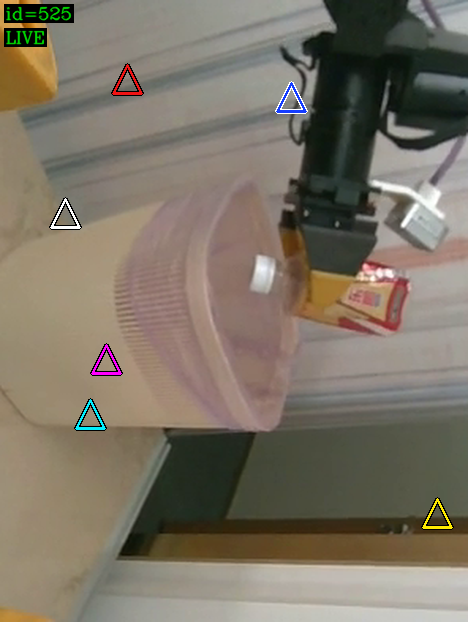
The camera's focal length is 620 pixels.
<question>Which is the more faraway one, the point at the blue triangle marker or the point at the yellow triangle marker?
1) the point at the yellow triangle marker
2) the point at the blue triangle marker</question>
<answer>1)</answer>
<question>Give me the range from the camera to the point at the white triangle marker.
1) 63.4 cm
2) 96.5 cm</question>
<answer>2)</answer>
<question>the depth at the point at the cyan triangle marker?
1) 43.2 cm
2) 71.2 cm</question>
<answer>2)</answer>
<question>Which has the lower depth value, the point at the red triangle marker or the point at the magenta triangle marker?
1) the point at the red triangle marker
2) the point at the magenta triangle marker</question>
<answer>2)</answer>
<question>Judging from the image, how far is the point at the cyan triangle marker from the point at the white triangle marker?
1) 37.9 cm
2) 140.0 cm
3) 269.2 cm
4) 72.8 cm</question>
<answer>1)</answer>
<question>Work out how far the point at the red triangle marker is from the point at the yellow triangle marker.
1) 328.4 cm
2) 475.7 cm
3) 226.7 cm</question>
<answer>3)</answer>
